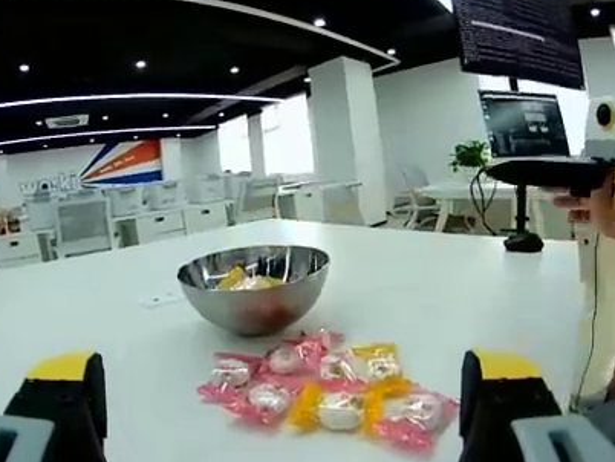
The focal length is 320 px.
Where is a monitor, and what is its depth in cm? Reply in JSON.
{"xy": [514, 25], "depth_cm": 67.6}
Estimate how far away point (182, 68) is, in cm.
447.1
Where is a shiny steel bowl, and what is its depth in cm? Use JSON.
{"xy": [250, 312], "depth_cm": 33.3}
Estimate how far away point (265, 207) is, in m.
3.056
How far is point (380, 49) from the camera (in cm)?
428.0
